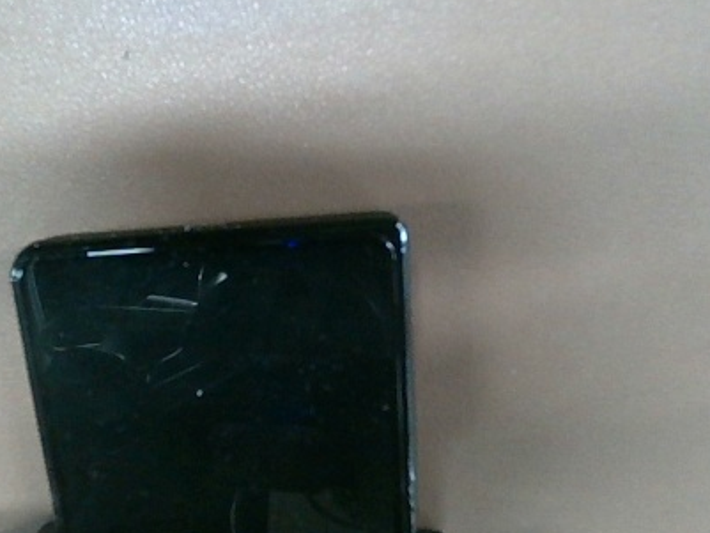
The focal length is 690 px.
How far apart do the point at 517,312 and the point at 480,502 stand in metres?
0.042

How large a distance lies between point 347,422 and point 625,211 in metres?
0.066

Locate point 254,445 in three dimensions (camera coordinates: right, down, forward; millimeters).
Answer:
(-18, 33, 123)

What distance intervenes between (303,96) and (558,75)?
46mm

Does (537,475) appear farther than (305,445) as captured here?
Yes

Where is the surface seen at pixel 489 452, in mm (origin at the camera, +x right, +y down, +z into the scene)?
(28, 39, 144)

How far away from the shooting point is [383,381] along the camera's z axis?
12.3 centimetres

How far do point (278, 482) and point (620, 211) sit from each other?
82 mm

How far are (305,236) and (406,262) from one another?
0.73 inches

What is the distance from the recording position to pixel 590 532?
150mm

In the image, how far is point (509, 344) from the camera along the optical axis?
13.9cm

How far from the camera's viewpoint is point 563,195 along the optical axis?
0.438ft

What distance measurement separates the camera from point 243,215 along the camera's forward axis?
129 mm

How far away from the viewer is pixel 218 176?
0.416 ft

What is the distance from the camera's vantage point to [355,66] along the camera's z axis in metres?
0.125

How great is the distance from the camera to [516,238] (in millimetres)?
135

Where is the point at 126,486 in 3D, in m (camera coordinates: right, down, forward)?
(-0.042, 0.041, 0.122)

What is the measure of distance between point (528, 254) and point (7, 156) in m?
0.100

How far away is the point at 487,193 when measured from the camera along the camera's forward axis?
0.434 ft

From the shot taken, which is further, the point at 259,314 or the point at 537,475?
the point at 537,475
